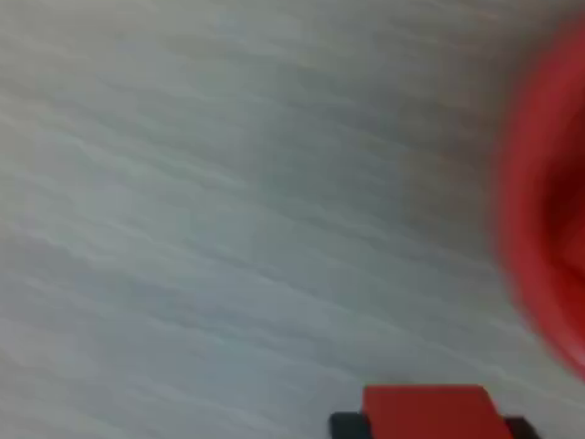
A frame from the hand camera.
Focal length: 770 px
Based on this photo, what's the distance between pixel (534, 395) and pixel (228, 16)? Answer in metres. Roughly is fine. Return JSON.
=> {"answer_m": 0.15}
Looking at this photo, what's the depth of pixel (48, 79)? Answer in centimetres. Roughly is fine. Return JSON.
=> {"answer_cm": 25}
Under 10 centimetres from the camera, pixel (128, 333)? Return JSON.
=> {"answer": false}
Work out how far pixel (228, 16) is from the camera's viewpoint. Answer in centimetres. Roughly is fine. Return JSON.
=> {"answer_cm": 23}
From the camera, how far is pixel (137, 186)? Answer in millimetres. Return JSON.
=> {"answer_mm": 255}
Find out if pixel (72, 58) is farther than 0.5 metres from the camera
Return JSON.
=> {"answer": false}
